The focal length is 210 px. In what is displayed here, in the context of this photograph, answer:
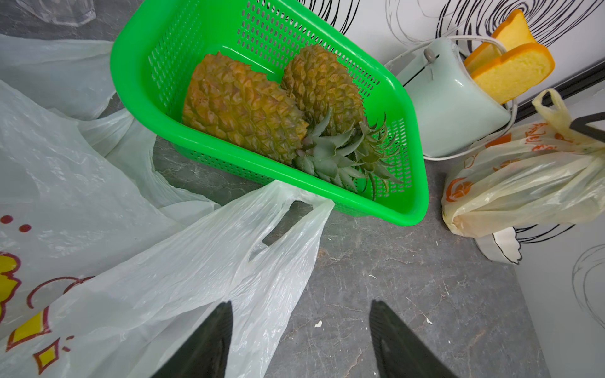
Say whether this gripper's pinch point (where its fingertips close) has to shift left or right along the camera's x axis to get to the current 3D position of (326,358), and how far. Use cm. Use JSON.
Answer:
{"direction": "right", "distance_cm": 3.1}

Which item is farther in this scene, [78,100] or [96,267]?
[78,100]

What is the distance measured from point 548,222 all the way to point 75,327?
2.116 ft

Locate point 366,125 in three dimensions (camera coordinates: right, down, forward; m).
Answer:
(0.093, -0.087, 0.299)

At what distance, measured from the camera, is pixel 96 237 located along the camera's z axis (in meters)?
0.17

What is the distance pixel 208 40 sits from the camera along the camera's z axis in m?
0.30

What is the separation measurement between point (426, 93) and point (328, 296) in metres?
0.36

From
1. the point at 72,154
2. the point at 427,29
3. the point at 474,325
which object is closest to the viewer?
the point at 72,154

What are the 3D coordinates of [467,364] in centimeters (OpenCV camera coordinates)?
(29.3, 28.5, 36.8)

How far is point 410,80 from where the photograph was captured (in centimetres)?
40.2

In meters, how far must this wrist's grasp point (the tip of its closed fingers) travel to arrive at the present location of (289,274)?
0.14

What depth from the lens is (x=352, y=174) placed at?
296 millimetres

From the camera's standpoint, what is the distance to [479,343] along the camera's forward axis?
40.1 centimetres

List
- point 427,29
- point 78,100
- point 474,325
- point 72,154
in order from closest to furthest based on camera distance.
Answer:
1. point 72,154
2. point 78,100
3. point 474,325
4. point 427,29

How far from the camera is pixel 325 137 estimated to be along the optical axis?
0.871 feet

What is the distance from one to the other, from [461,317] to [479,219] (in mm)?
182

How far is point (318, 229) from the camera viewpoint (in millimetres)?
241

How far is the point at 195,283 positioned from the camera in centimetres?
19.4

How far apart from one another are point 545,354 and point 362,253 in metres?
0.61

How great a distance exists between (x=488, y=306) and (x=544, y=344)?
0.836ft

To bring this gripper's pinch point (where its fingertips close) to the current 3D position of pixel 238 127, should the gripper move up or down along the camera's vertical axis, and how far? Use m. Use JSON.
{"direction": "up", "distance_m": 0.108}

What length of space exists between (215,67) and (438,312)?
483 mm

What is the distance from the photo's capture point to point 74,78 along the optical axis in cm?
22.0

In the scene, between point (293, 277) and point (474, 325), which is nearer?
point (293, 277)

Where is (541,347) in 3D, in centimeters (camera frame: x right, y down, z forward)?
(61.0, 37.0, 53.0)

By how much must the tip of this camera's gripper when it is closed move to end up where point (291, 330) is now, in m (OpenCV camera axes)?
(-0.010, 0.103, 0.152)

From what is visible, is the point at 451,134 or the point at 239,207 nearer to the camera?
the point at 239,207
